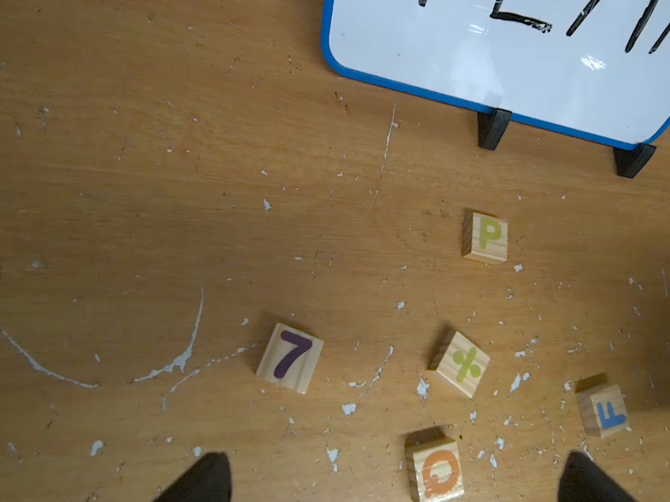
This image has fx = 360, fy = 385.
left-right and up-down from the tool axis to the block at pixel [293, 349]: 2 inches left, then 2 inches down
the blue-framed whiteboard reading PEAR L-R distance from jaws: 5 inches right
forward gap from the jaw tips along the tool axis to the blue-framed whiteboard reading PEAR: 9 inches
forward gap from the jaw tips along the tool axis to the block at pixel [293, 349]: 4 inches
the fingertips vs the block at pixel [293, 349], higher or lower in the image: lower
